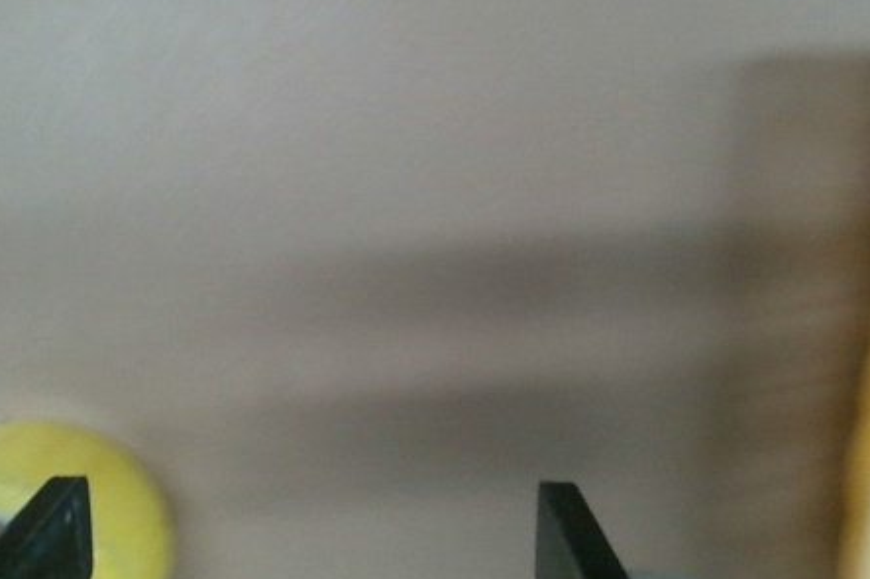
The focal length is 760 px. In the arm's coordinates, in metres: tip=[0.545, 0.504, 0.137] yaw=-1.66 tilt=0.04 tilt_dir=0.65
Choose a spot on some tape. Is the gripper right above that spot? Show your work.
Tape: at (122, 534)
Spot straight below the gripper: (351, 340)
Offset right in the picture ≈ -0.083 m
Offset up in the picture ≈ -0.063 m
Picture right, in the arm's axes = (cos(yaw), sin(yaw)) = (cos(-1.66), sin(-1.66)) = (-0.089, -0.996)
Picture up, in the arm's axes = (-sin(yaw), cos(yaw)) = (0.996, -0.089)
Move = offset right × picture right + offset up × picture up = -0.083 × (-0.089, -0.996) + (-0.063) × (0.996, -0.089) = (-0.055, 0.088) m
New position = tip + move = (0.545, 0.504) + (-0.055, 0.088) = (0.490, 0.592) m
Distance to move = √((-0.055)² + 0.088²) = 0.104 m
Lined up (within 0.02 m)? 0.104 ≥ 0.02, so no
